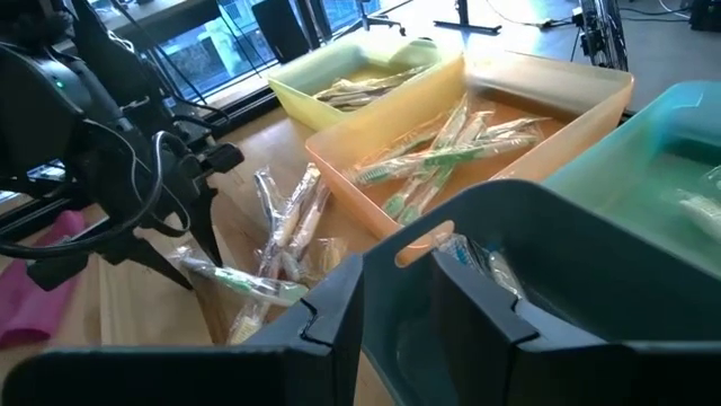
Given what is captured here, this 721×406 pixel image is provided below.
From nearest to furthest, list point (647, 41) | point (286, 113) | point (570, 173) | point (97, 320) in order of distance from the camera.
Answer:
point (570, 173), point (97, 320), point (286, 113), point (647, 41)

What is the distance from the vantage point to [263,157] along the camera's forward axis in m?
0.508

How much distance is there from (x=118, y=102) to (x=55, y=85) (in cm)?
34.2

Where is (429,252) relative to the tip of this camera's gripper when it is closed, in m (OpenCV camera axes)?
(0.028, 0.012, 0.119)

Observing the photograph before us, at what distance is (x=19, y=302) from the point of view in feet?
1.261

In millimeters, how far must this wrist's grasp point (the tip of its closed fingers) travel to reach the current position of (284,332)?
54

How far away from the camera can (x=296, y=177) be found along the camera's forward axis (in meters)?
0.446

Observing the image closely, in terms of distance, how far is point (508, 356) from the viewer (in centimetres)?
5.9

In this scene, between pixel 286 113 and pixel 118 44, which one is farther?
pixel 286 113

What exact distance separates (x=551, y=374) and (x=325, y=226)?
32.4 cm

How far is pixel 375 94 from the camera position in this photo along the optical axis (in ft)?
1.738

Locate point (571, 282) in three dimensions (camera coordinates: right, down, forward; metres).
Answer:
(0.127, 0.050, 0.227)

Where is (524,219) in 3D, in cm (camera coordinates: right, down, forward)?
(10.1, 1.1, 23.4)

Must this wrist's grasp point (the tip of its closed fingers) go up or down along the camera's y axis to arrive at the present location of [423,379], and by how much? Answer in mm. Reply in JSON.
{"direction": "down", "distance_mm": 91}

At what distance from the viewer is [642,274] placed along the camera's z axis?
0.184m

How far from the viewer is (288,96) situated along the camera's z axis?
52.3cm

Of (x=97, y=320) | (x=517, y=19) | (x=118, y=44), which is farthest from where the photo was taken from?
(x=517, y=19)

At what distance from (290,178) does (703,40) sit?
2.666 metres

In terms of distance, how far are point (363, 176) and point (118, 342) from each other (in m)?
0.263

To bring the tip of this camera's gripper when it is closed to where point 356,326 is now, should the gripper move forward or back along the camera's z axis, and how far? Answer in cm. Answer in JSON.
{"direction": "back", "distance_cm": 2.5}

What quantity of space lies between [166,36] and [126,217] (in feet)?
2.892

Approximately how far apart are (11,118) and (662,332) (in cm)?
36.2

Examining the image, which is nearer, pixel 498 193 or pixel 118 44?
pixel 498 193

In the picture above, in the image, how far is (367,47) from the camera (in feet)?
2.050

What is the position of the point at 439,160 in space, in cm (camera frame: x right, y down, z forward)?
(6.9, -4.0, 35.2)

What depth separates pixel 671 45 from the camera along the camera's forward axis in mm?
2064
